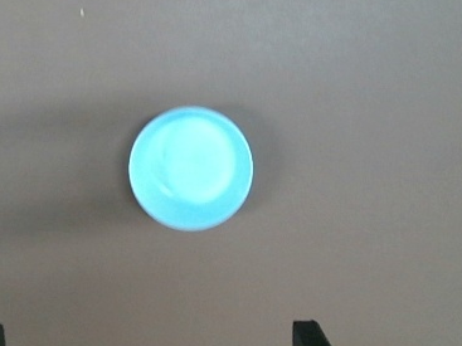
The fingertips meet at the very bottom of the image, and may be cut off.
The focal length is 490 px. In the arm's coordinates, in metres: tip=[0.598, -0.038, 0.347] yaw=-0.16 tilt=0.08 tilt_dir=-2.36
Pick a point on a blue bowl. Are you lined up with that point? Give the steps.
Blue bowl: pixel (191, 167)
Spot straight below the gripper: (183, 152)
Gap right in the image ≈ 0.008 m
Gap up in the image ≈ -0.017 m
Image right, in the arm's axes = (cos(yaw), sin(yaw)) = (cos(-0.16), sin(-0.16)) = (0.987, -0.159)
Image up, in the arm's axes = (-sin(yaw), cos(yaw)) = (0.159, 0.987)
Move = gap right × image right + gap up × image up = 0.008 × (0.987, -0.159) + (-0.017) × (0.159, 0.987) = (0.005, -0.018) m
Goal = tip + move = (0.598, -0.038) + (0.005, -0.018) = (0.603, -0.056) m
Distance to move = √(0.005² + (-0.018)²) = 0.019 m
Lined up (within 0.02 m)? 0.019 < 0.02, so yes
